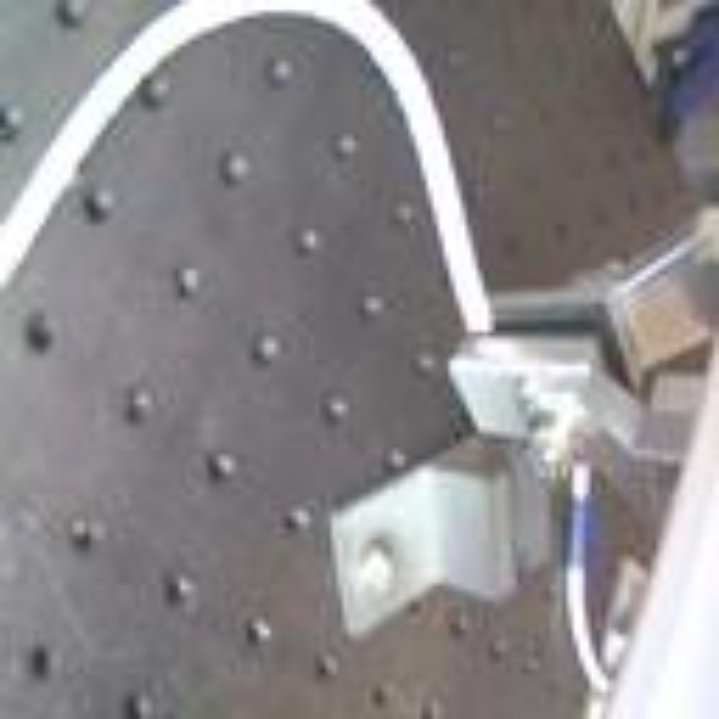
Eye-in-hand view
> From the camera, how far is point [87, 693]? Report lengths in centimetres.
11.7 centimetres
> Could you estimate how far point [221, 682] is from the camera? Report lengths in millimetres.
138 millimetres
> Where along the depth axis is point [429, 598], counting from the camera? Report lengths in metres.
0.182 metres
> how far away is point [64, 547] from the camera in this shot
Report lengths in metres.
0.115 metres
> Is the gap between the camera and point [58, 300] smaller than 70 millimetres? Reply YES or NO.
NO
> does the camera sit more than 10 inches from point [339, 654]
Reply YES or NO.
NO
